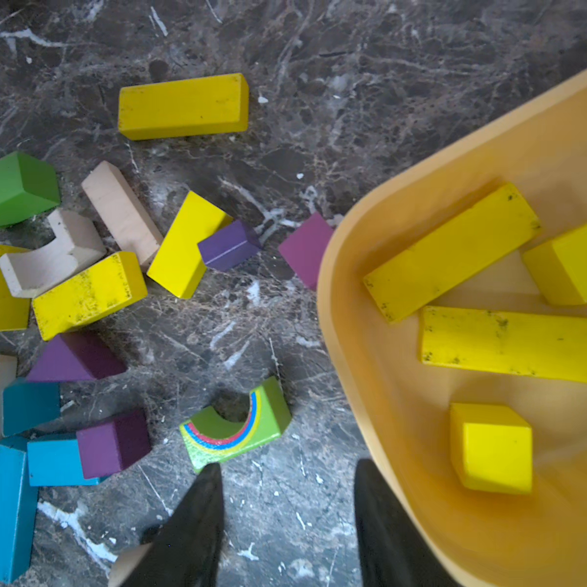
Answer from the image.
Query: Would you say the yellow cube at <490, 435> is left or right of the gripper?
Result: right
Query: How far must the jaws travel forward to reach the level of the yellow cube at <490, 435>? Answer in centimeters.
Result: 4.9 cm
Query: Give me the side offset to the purple cube at <115, 445>, measured from the fingertips. Answer in centimeters.
Result: left: 10.8 cm
Query: What forward distance along the tool axis separates the fingertips from the purple cube at <115, 445>? Answer in centimeters.
Result: 7.9 cm
